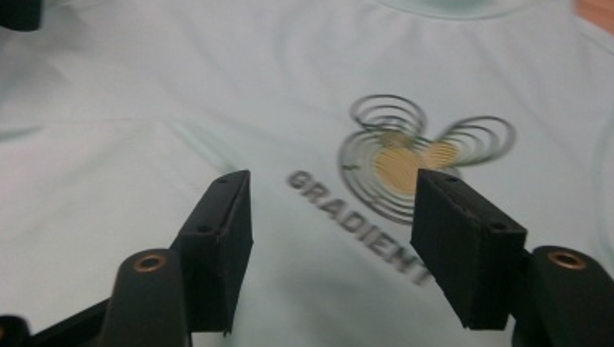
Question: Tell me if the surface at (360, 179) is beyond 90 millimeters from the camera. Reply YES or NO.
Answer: YES

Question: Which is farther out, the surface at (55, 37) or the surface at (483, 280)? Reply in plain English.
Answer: It's the surface at (55, 37).

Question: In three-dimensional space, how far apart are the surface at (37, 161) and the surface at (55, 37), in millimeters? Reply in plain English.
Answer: Somewhere around 91 millimeters.

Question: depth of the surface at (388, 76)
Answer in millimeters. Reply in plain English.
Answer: Depth: 180 millimeters.

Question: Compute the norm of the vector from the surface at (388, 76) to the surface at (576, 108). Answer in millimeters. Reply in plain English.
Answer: Straight line: 90 millimeters.

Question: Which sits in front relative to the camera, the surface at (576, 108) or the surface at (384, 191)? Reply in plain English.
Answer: That would be the surface at (384, 191).

